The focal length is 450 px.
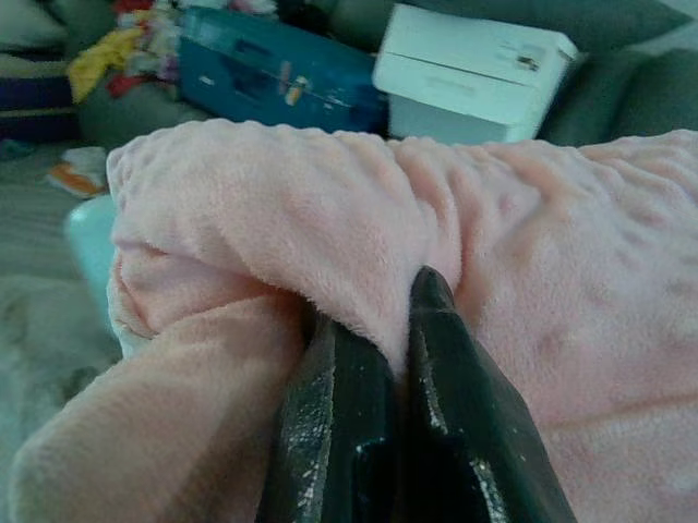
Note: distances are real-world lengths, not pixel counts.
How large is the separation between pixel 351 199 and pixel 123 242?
0.203ft

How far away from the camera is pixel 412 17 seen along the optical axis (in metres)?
0.974

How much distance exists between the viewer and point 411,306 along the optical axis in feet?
0.248

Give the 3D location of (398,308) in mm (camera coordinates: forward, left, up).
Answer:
(73, -7, -8)

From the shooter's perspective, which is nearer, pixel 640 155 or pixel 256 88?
pixel 640 155

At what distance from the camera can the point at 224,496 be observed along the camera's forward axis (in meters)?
0.066

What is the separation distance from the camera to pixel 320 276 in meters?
0.074

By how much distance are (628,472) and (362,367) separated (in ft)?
0.178

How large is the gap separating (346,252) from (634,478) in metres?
0.065

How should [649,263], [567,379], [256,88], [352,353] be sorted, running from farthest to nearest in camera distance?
[256,88], [649,263], [567,379], [352,353]

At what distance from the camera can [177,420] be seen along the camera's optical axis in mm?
64

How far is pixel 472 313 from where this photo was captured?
0.325 feet

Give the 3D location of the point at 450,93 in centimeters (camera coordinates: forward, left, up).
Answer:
(96.0, -21.0, 36.3)

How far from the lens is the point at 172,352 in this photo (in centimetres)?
7.5

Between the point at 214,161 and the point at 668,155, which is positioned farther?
the point at 668,155

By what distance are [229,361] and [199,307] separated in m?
0.023

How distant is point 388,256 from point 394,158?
0.188ft

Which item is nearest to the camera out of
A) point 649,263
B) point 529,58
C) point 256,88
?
point 649,263

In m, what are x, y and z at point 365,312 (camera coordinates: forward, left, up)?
(0.070, -0.002, -0.008)

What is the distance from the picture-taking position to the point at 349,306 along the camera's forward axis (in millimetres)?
70

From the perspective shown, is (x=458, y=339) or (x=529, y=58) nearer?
(x=458, y=339)

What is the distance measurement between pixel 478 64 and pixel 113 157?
0.933 meters

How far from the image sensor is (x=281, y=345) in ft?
0.267
